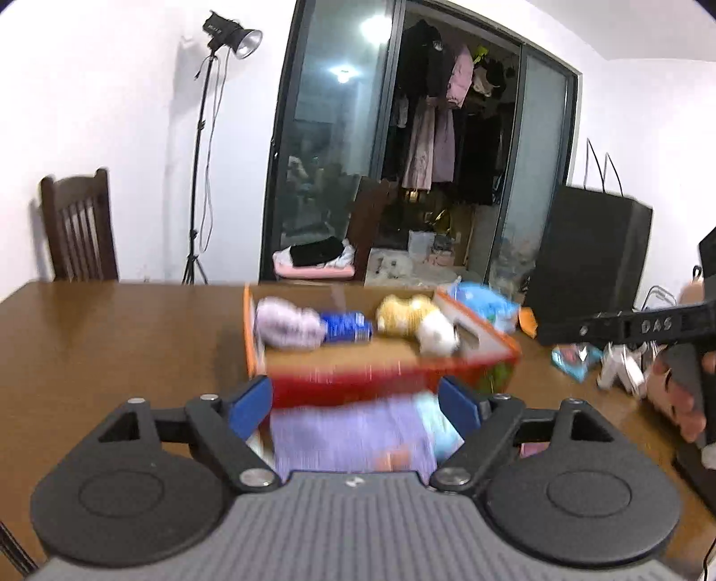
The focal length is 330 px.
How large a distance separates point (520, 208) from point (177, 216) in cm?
231.9

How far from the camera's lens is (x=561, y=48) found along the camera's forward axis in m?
1.72

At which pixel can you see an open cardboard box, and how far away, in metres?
(483,344), 0.448 metres

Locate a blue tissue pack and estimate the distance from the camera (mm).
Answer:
[347,326], 482 mm

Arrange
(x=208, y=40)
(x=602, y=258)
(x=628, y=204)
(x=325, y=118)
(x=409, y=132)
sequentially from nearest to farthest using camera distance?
1. (x=628, y=204)
2. (x=602, y=258)
3. (x=208, y=40)
4. (x=325, y=118)
5. (x=409, y=132)

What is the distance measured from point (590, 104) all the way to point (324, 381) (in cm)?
306.9

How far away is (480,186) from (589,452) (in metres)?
3.57

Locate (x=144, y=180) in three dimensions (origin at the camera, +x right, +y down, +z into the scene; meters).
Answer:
(-0.968, -0.547, 1.237)

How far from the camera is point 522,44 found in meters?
1.73

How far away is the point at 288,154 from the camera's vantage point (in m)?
1.73

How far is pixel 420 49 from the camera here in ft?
6.82

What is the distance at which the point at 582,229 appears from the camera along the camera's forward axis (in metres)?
0.56

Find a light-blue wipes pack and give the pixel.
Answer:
(486,304)

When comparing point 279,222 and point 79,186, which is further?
point 279,222

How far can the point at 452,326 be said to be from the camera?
0.52m

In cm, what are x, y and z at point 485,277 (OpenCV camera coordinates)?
(100.5, -18.0, 247.7)

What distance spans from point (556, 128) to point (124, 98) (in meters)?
2.81

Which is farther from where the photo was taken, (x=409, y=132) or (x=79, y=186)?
(x=409, y=132)

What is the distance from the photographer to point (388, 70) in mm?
1659

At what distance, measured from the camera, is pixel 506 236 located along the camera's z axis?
2.34 meters

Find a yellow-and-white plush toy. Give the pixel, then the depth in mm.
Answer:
(416, 320), 504 mm
